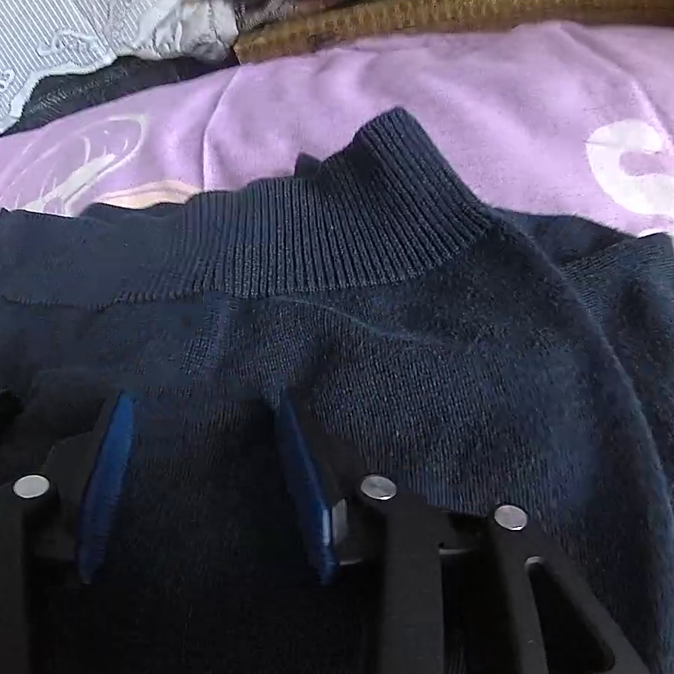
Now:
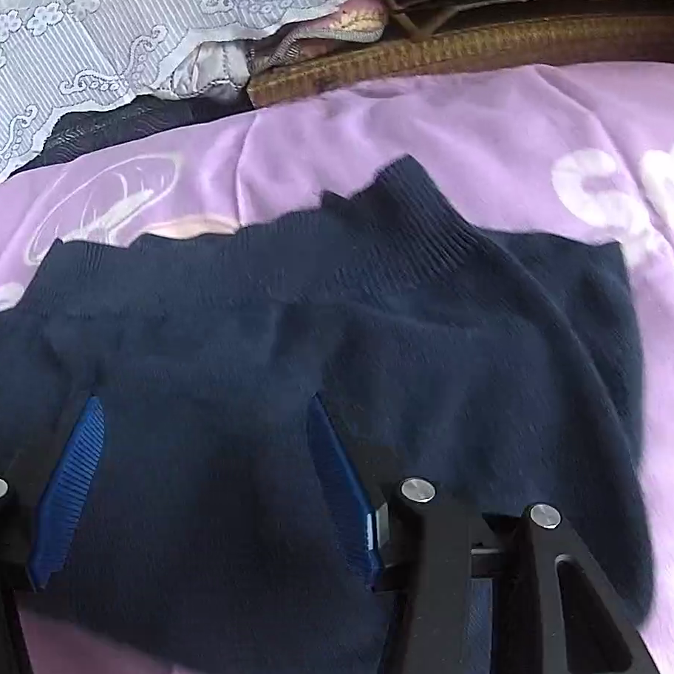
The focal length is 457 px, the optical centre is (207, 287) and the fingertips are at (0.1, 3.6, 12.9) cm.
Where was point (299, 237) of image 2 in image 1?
[266, 211]
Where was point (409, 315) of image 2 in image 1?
[399, 316]
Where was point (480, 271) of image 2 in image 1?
[493, 263]
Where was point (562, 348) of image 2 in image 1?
[597, 368]
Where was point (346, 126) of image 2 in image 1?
[337, 81]
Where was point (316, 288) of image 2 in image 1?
[283, 279]
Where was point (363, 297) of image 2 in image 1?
[340, 292]
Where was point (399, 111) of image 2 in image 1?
[401, 65]
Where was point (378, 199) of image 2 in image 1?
[359, 163]
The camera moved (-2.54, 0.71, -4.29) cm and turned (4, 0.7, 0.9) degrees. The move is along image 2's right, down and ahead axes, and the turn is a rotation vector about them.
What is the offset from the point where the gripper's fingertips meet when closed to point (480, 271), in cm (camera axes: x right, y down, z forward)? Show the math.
In image 1: (493, 263)
Lens distortion: significant, but it mostly cancels in the depth
Without the rotation = (493, 263) rotated by (-4, -0.7, -0.9) degrees = (485, 291)
Disparity in y = 291 - 271 = 20 px
Pixels from centre = 291 - 287 = 4 px
Depth = (focal length · move down - pixels from centre · move ahead) / disparity = (457 · 0.71 - 4 · (-4.29)) / 20 = (324.47 - (-17.16)) / 20 = 341.63 / 20 = 17.1 cm
Right of the camera ≈ 11.7 cm
Down from the camera ≈ -0.7 cm
From the fingertips = (right, down, depth) - fingertips = (11.7, -0.7, 17.1) - (0.1, 3.6, 12.9) = (11.6, -4.3, 4.2) cm
Between the fingers? no
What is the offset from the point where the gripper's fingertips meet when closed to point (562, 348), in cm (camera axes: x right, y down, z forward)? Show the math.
In image 1: (597, 368)
Lens distortion: too large to triangulate
Estimated depth ≈ 12.7 cm
Right of the camera ≈ 12.9 cm
Down from the camera ≈ 2.2 cm
From the fingertips = (right, down, depth) - fingertips = (12.9, 2.2, 12.7) - (0.1, 3.6, 12.9) = (12.8, -1.4, -0.2) cm
Between the fingers? no
